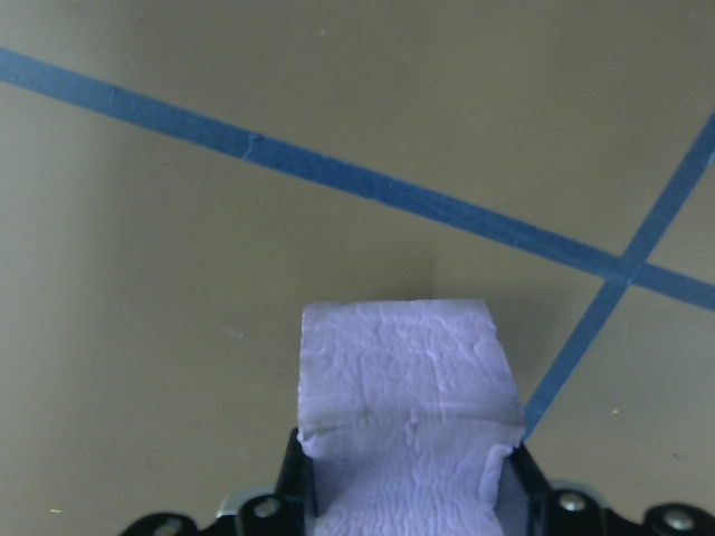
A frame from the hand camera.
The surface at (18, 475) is 0mm above the work surface.
